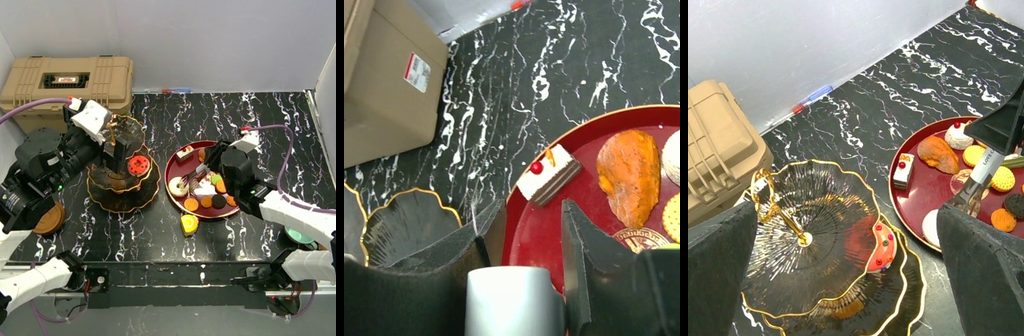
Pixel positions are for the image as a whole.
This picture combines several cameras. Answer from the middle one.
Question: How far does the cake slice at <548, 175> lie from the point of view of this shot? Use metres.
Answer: Roughly 0.308 metres.

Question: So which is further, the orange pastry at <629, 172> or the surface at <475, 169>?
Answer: The surface at <475, 169>.

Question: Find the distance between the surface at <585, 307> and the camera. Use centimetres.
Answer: Roughly 5.8 centimetres.

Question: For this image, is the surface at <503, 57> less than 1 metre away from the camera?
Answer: Yes.

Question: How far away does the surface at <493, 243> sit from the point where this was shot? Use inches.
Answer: Roughly 4.4 inches.

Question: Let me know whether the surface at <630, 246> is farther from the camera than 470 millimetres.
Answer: No.

